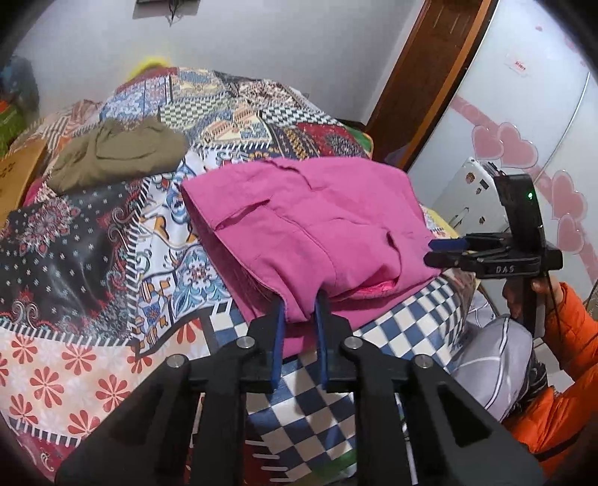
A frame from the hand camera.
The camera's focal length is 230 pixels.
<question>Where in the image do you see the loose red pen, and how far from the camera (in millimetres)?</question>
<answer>This photo doesn't show any loose red pen.</answer>
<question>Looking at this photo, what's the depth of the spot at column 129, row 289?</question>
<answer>Close to 182 mm.</answer>
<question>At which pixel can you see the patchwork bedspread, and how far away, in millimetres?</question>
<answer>column 112, row 239, 190 mm</answer>
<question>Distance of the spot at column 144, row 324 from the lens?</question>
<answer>Around 166 mm.</answer>
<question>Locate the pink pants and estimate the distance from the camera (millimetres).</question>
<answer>column 310, row 224, 166 mm</answer>
